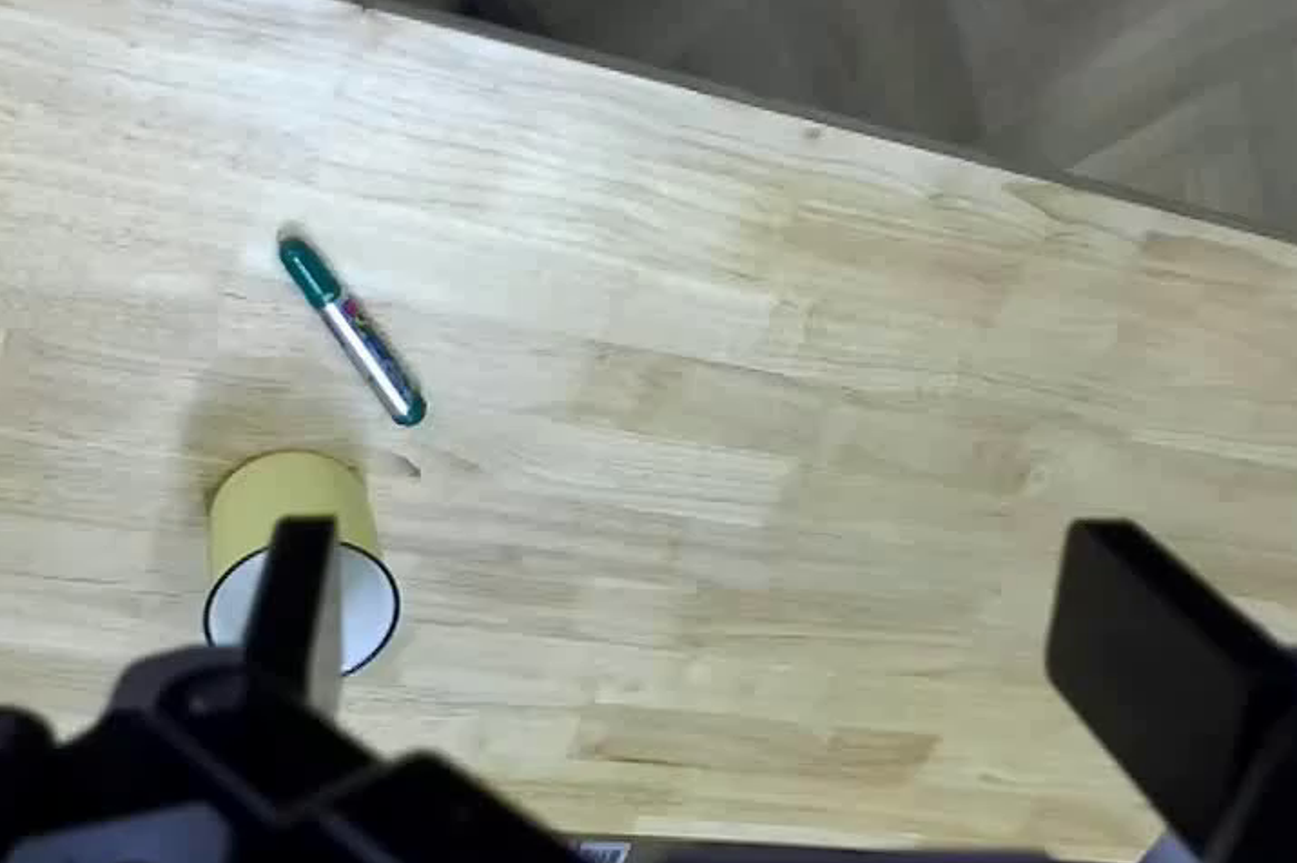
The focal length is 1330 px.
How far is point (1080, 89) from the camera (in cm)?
146.6
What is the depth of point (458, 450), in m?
0.72
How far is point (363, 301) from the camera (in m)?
0.66
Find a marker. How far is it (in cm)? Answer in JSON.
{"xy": [349, 321], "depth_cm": 64.7}
